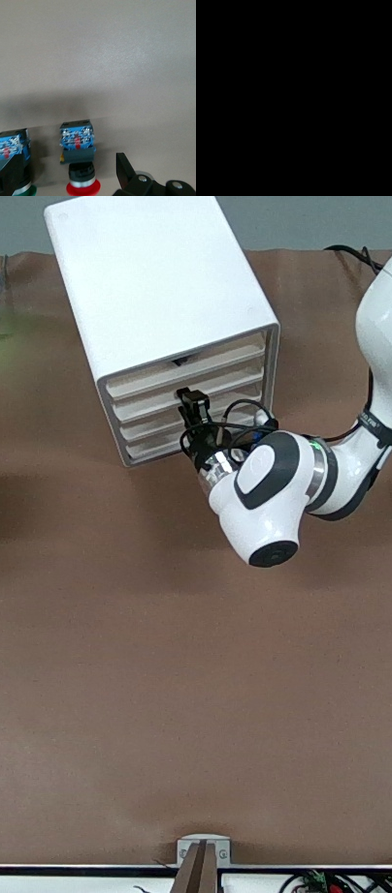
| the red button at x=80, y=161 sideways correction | right 1.1 cm |
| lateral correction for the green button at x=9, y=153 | left 6.4 cm |
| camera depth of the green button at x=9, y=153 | 16.8 cm |
